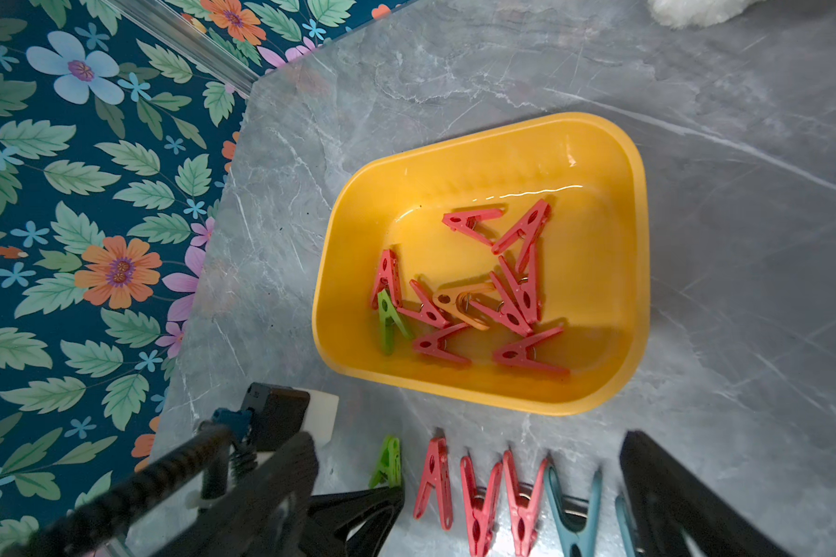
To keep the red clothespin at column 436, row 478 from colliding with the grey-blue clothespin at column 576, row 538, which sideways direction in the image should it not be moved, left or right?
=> right
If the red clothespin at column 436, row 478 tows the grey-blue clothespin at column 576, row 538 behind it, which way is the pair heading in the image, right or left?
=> left
